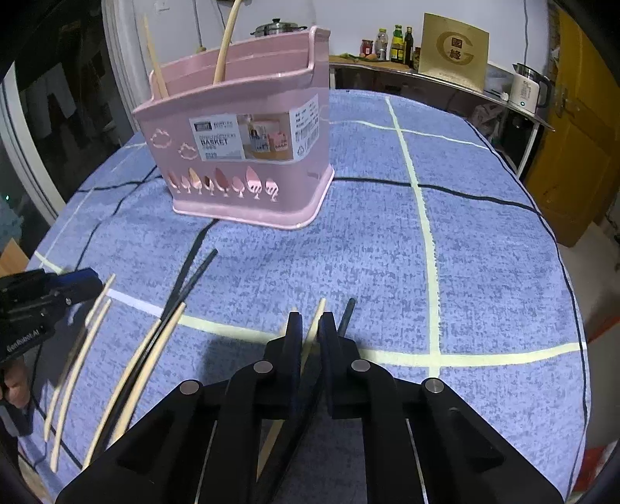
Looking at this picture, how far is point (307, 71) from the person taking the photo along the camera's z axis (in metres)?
0.099

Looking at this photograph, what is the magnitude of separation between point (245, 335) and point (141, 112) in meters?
0.179

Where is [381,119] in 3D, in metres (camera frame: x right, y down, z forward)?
(0.112, -0.215, 0.308)

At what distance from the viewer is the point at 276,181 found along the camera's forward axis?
14.9 cm

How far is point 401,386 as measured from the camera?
0.069 metres

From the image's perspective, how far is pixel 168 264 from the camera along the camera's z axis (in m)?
0.162

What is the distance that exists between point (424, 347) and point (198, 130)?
0.191 meters

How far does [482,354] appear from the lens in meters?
0.104

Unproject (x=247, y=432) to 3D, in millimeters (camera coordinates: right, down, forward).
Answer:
(-16, 46, 50)

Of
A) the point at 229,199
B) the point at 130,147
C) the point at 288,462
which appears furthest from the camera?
the point at 130,147

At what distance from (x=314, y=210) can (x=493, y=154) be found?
12.40 inches

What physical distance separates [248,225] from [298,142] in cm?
7.7

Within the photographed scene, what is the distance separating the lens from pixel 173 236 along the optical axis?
179 mm

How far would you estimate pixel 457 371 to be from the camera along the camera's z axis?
0.335ft

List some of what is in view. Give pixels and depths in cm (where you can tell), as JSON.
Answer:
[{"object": "kettle", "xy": [527, 87]}, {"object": "pink utensil basket", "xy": [240, 174], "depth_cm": 15.3}, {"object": "light wooden chopstick", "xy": [318, 310]}, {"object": "black chopstick", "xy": [346, 314], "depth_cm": 13.0}]

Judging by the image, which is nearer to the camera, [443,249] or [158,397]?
[158,397]

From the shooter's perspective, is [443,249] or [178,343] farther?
[443,249]

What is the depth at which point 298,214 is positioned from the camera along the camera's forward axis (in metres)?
0.172
